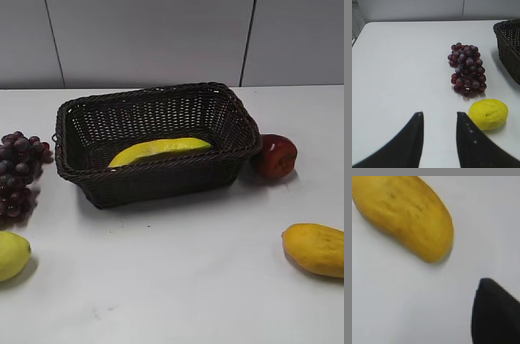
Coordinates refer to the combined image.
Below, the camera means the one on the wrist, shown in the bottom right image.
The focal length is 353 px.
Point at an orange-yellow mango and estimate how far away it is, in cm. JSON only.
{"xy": [401, 206], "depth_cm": 29.5}
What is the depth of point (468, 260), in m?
0.345
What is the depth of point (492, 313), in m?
0.102
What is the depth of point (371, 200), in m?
0.297
